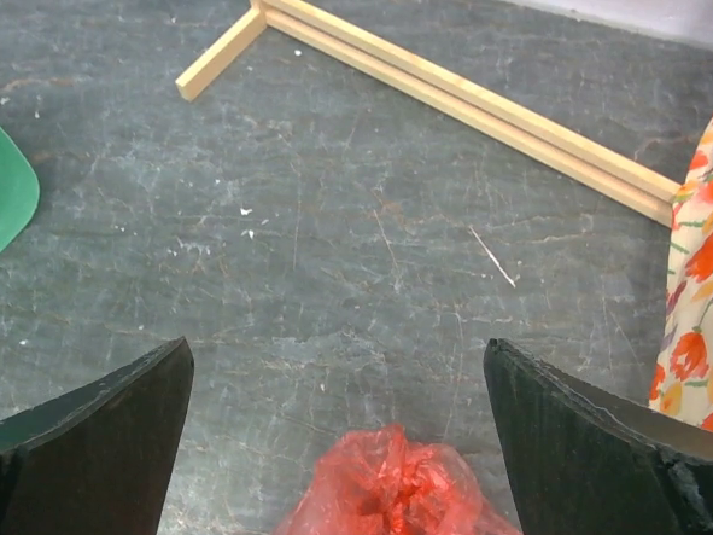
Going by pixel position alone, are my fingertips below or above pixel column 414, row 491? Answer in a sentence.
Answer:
In the image, the fingertips are above pixel column 414, row 491.
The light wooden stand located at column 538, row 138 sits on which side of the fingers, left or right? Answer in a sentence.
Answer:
To line up with the light wooden stand located at column 538, row 138, the gripper must shift right.
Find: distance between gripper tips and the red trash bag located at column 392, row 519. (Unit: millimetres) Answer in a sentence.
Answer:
The distance separating the red trash bag located at column 392, row 519 from the fingertips is 230 mm.
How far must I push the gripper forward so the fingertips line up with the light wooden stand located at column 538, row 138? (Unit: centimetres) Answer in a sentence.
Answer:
The gripper's remaining advance to be level with the light wooden stand located at column 538, row 138 is 33.2 cm.
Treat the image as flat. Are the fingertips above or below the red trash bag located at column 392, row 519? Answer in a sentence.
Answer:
The fingertips appear above the red trash bag located at column 392, row 519 in the image.
